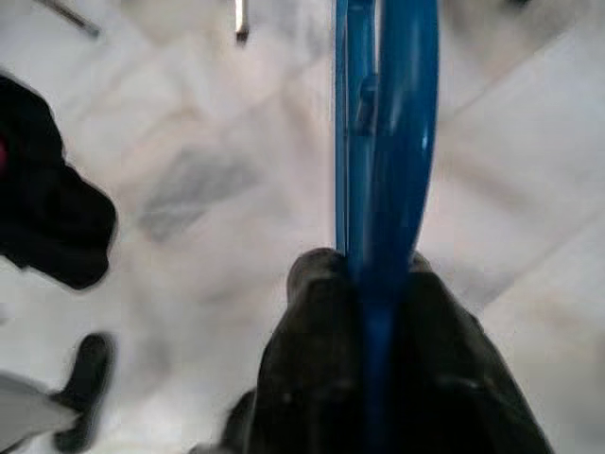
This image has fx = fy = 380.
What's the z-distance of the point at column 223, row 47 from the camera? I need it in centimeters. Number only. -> 84.9
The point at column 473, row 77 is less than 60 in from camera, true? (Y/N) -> Y
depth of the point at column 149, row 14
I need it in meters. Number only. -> 0.871
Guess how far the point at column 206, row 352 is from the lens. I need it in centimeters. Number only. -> 69.5
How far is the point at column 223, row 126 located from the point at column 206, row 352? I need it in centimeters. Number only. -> 45.4
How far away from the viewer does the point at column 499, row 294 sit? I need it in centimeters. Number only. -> 72.1
